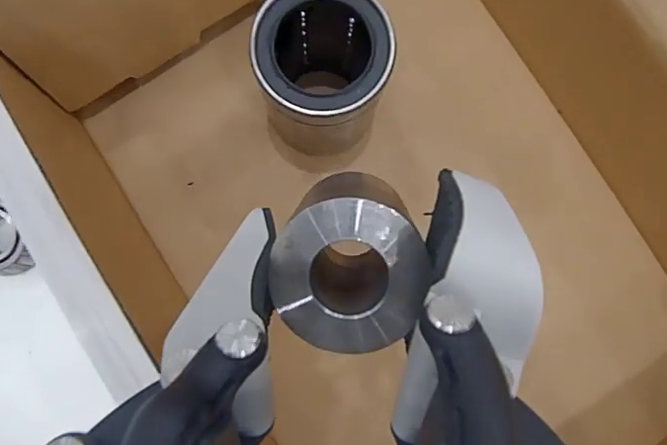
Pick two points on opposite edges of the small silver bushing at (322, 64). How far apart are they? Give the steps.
Actual size ≈ 4.8 cm
Edges: (259, 84), (395, 41)
Size in the image = sqrt((395 - 259)^2 + (84 - 41)^2) = 143 px
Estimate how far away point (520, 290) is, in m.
0.09
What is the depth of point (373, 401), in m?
0.22
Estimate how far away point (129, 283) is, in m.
0.16
